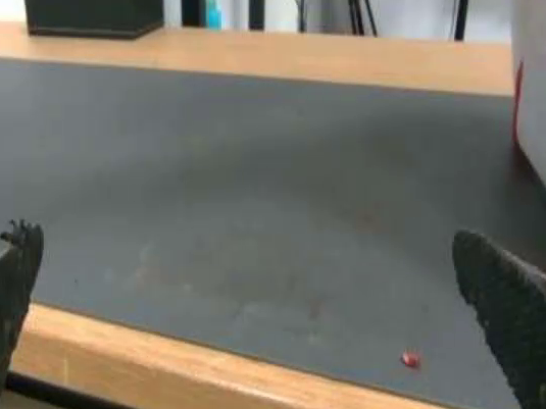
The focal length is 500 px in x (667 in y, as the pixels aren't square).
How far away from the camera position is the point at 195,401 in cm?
24.0

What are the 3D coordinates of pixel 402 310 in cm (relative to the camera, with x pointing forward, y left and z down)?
(27.3, -6.8, 4.3)

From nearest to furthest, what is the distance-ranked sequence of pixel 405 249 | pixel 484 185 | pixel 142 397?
pixel 142 397, pixel 405 249, pixel 484 185

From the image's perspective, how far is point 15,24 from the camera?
909 mm

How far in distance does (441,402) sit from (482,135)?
279 mm

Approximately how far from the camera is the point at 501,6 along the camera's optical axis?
2.85 meters

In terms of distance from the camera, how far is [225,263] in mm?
298

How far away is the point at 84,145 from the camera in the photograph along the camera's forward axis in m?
0.43

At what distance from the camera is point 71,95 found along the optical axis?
0.55 meters

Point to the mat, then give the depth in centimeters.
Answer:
(180, 170), 39.4 centimeters

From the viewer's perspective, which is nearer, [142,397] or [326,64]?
[142,397]

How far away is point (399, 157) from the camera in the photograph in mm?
424

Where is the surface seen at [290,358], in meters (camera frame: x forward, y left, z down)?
(0.244, -0.008, 0.056)

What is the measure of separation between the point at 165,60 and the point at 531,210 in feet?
1.58

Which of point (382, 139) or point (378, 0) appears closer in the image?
point (382, 139)

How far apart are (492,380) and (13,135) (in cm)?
41.7

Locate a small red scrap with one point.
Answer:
(410, 358)

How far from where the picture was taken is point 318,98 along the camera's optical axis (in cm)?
54.4

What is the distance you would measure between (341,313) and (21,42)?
73.0 centimetres
